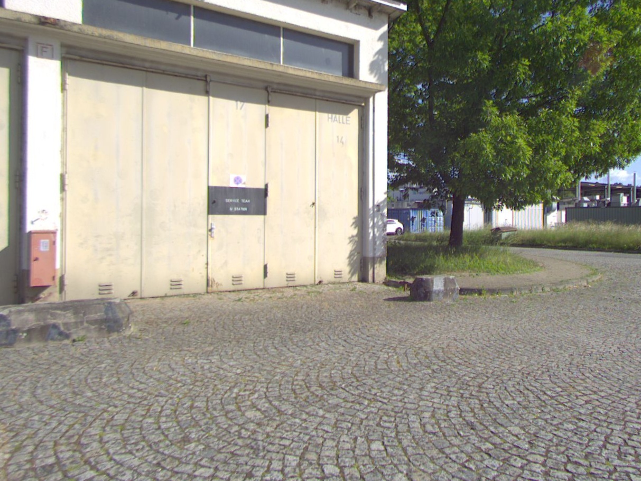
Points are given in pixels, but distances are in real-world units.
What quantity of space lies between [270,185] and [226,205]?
94 cm

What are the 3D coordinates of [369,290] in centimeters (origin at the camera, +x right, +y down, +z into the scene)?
(93, 89, 976)

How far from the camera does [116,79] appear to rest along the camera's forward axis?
831cm

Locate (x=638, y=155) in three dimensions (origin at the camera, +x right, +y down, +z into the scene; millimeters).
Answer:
(9276, -2369, 14610)

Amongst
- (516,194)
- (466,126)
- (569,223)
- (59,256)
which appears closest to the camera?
(59,256)

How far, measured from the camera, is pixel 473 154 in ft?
39.2

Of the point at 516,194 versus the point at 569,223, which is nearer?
the point at 516,194

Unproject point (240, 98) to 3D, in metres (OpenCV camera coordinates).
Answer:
(-1.42, -2.45, 9.38)

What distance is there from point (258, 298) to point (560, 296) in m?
5.62

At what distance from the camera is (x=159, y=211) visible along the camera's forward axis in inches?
344

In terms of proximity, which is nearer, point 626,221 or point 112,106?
point 112,106

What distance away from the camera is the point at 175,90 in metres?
8.75

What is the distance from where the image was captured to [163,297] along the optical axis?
8.77 metres

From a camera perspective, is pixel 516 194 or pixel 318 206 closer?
pixel 318 206

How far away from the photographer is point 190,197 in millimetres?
8978

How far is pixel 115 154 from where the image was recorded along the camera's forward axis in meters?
8.35

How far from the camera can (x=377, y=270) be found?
10889mm

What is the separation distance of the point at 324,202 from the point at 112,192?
3.87 meters

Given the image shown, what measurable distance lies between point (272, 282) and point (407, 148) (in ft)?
19.6

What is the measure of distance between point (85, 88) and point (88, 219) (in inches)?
75.1

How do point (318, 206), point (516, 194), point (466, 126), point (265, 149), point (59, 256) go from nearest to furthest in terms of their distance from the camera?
point (59, 256) → point (265, 149) → point (318, 206) → point (466, 126) → point (516, 194)

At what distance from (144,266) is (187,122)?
238cm

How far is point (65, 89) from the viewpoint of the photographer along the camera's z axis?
7.93 meters
